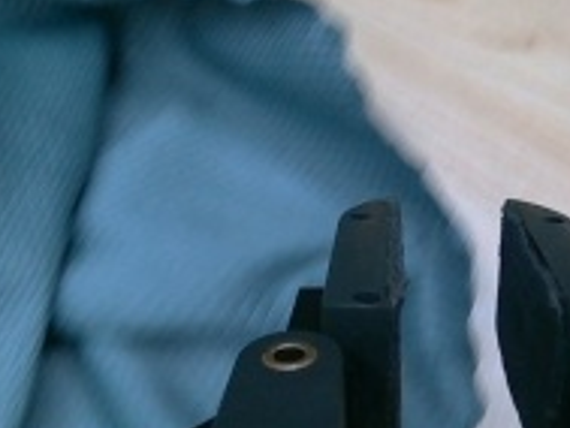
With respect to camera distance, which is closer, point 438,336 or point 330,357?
point 330,357

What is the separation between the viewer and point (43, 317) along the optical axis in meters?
0.139

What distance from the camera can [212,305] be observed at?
0.463ft

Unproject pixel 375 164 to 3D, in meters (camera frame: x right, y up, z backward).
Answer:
(0.023, 0.012, -0.163)

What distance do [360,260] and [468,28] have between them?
0.469 ft

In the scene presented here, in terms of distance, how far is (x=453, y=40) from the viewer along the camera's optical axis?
20.0 centimetres

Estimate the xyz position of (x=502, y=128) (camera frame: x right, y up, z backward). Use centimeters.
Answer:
(6.2, 2.5, -18.0)

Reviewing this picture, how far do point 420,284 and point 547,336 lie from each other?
0.079 m

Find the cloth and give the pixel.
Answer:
(137, 173)

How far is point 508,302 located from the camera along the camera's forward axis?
0.314ft

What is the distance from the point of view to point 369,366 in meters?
0.076

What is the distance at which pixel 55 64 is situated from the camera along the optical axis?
0.549ft

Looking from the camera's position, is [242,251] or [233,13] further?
[233,13]

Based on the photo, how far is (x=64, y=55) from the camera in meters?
0.170

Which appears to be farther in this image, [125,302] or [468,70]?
[468,70]

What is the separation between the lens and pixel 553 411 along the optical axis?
7.3 cm

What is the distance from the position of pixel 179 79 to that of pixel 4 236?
0.201 ft

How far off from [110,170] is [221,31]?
4.5 centimetres
